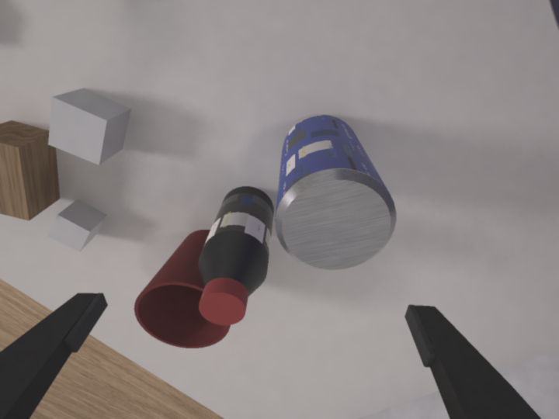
Question: Pick the nearer of the bottle at (235, 254) and the cup at (178, 302). Use a full sentence.
Answer: Comparing the bottle at (235, 254) and the cup at (178, 302), the smaller distance from the camera belongs to the bottle.

Question: Ranking the cube at (88, 125) and the can at (331, 197) by distance from the camera, which comes out farther? Use a full sentence.
Answer: Of the cube at (88, 125) and the can at (331, 197), the one farther from the camera is the cube.

Question: Tell me if the spot at pixel (411, 159) is farther away than the spot at pixel (79, 384).
Answer: No

Question: please estimate depth for the spot at pixel (501, 193)
Use a full sentence.
Answer: In camera coordinates, the spot at pixel (501, 193) has a depth of 11.2 inches.

